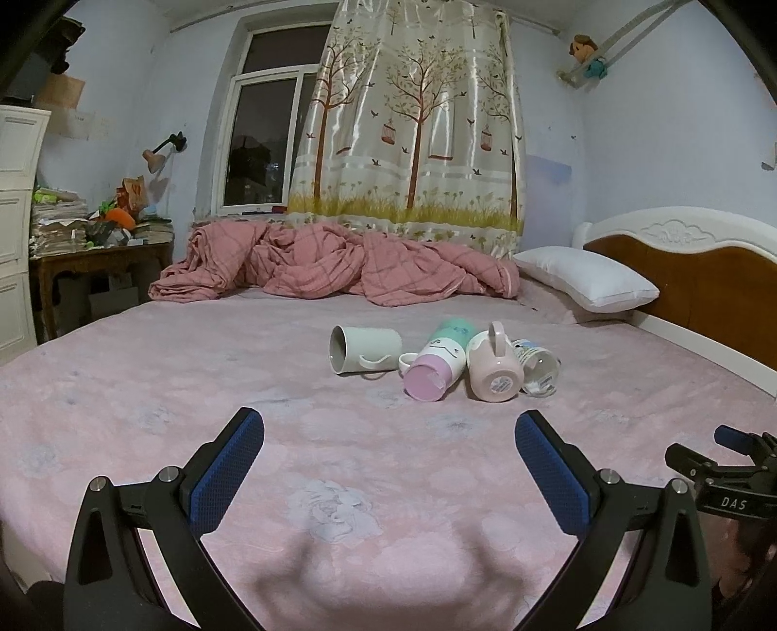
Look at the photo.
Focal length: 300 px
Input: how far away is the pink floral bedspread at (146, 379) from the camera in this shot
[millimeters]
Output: Roughly 372 millimeters.
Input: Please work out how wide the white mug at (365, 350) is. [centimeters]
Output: It measures about 7.6 centimeters.
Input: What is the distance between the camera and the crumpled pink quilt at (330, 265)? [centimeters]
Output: The crumpled pink quilt at (330, 265) sits about 111.8 centimeters away.
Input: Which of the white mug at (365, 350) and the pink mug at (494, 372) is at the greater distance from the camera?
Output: The white mug is further.
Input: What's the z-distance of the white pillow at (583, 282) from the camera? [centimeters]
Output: Approximately 89.3 centimeters.
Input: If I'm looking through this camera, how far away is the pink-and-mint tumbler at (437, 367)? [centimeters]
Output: I'd estimate 42.5 centimeters.
